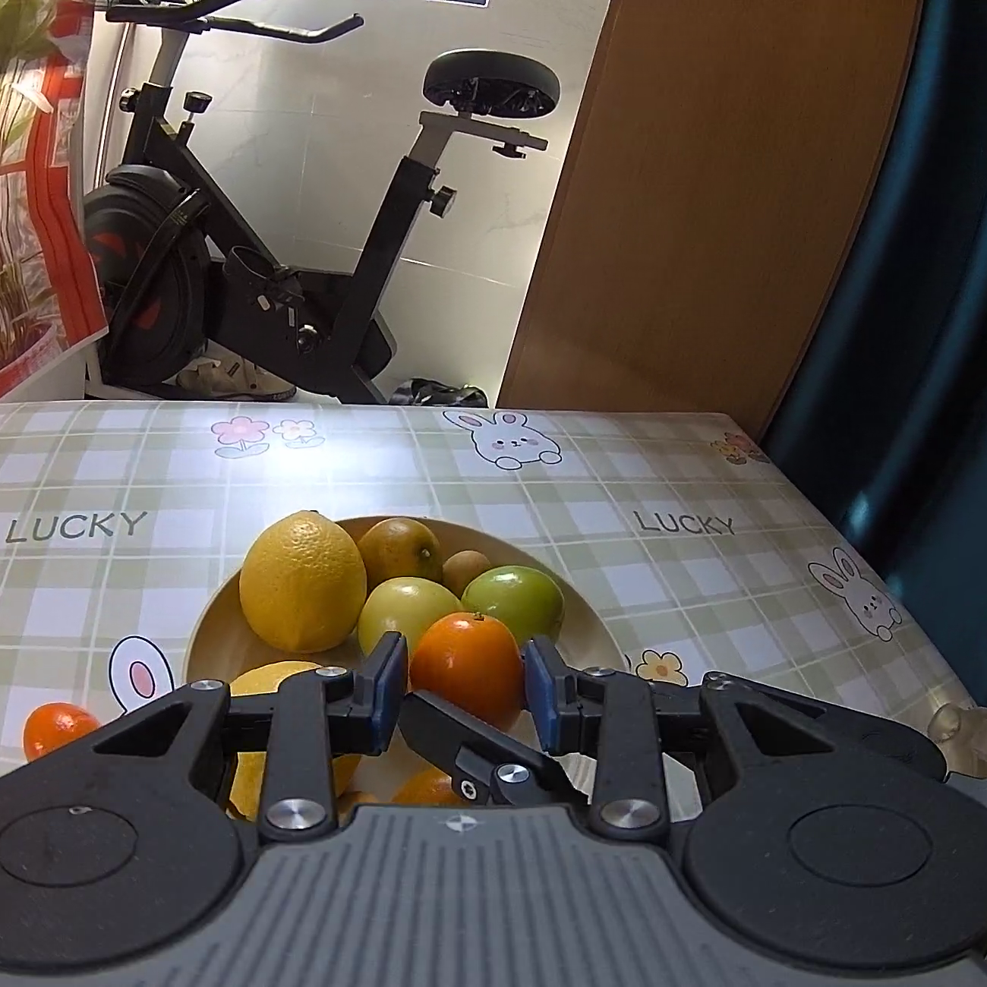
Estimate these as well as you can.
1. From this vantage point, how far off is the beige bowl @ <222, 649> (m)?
Estimated at 0.223 meters.
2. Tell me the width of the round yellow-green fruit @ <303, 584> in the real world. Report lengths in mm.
The round yellow-green fruit @ <303, 584>: about 52 millimeters.
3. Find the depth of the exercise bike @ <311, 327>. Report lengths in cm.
Close to 96.1 centimeters.
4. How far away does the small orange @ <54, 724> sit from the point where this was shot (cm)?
That's 15.8 centimeters.
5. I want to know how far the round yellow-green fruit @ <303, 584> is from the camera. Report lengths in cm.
Around 21.5 centimeters.
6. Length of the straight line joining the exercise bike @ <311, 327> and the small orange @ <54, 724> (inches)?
I'd say 35.9 inches.
